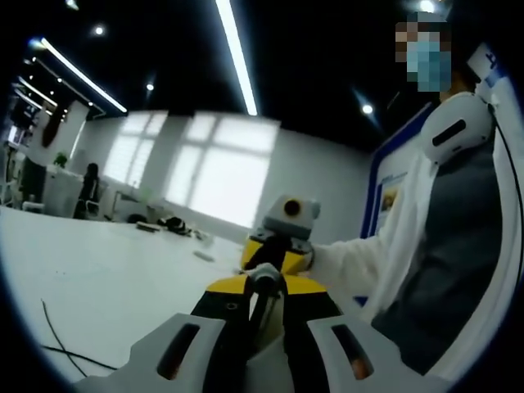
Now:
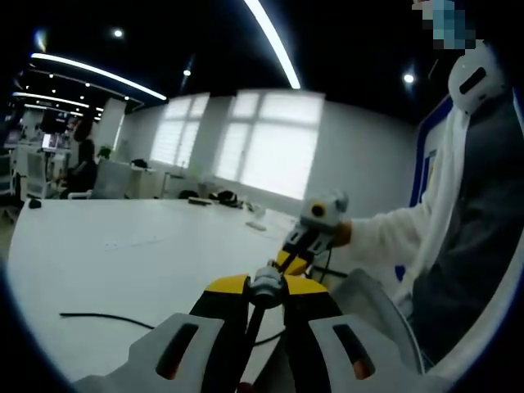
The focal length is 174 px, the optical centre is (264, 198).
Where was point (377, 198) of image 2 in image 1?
[328, 225]
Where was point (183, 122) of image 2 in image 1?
[139, 139]
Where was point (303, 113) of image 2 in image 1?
[256, 140]
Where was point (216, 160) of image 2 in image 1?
[167, 182]
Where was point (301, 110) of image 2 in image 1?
[255, 138]
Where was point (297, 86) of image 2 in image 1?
[254, 112]
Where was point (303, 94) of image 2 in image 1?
[258, 121]
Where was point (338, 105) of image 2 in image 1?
[292, 133]
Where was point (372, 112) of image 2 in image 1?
[326, 141]
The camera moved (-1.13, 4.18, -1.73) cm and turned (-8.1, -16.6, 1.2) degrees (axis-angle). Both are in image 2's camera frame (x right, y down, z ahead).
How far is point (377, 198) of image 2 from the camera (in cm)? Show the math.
Same point in image 1: (328, 225)
Lens distortion: too large to triangulate
Estimated depth ~ 206.6 cm
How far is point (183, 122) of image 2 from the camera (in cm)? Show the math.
Same point in image 1: (139, 139)
Lens distortion: too large to triangulate
Estimated depth ~ 323.2 cm
